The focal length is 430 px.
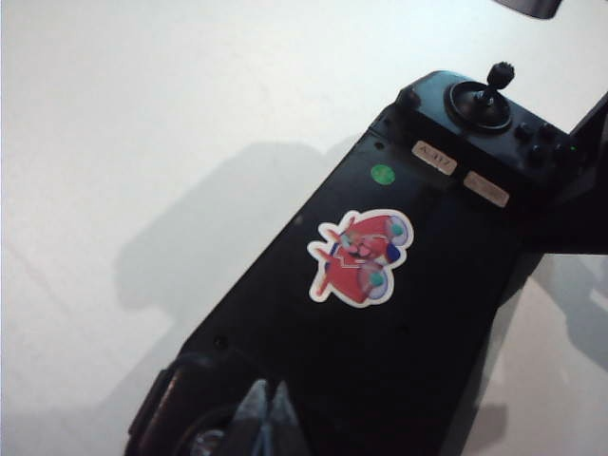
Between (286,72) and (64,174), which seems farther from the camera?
(286,72)

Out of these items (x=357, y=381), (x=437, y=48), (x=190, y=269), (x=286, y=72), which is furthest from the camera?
(x=437, y=48)

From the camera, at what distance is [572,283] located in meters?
0.21

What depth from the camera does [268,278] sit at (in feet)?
0.47

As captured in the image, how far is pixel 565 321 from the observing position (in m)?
0.20

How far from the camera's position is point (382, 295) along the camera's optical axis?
14.8 cm

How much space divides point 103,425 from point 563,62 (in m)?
0.34

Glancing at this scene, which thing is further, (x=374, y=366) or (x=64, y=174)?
(x=64, y=174)

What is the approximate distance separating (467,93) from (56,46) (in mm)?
184

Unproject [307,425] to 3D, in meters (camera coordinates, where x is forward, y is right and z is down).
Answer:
(0.120, -0.001, 0.054)

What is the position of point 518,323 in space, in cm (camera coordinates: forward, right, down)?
(19.4, 9.2, 4.2)

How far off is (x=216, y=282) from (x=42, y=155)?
8.4 cm

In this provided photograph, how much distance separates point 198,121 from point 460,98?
0.384ft

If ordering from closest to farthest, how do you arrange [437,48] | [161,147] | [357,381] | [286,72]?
[357,381]
[161,147]
[286,72]
[437,48]

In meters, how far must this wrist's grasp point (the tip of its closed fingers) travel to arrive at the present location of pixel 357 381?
0.04

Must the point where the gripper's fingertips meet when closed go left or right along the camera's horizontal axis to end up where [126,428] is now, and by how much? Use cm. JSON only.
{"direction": "left", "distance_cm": 4.9}

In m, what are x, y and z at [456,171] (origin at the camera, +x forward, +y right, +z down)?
(0.185, 0.062, -0.025)

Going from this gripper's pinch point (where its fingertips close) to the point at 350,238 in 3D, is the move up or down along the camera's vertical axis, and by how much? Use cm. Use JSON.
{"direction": "up", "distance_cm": 3.4}

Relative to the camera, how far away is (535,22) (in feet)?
1.03

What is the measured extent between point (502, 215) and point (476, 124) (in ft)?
0.13

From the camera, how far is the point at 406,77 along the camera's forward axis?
247 mm

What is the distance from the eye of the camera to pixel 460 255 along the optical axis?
6.42 inches

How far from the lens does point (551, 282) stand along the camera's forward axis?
21.0 cm

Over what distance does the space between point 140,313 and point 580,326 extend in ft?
0.64

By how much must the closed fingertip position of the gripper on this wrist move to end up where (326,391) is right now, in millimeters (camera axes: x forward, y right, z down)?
(32, 13, 10)

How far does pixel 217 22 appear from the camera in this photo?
0.23 meters
